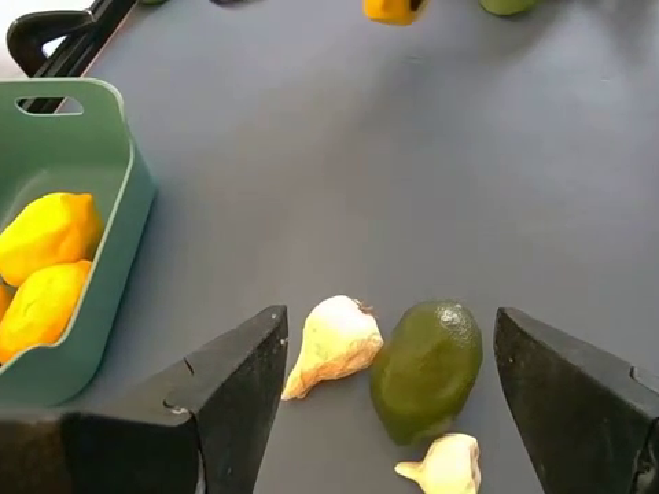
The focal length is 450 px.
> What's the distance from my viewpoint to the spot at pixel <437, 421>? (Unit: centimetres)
Looks like 20.4 centimetres.
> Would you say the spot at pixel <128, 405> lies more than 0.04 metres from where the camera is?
Yes.
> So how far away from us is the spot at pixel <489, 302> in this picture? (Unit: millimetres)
The spot at pixel <489, 302> sits about 266 millimetres away.
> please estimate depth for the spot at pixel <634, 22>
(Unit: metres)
Close to 0.368 metres.
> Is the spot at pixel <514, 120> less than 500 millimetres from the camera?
Yes.
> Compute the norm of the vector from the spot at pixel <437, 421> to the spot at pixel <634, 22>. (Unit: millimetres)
384 millimetres or so.
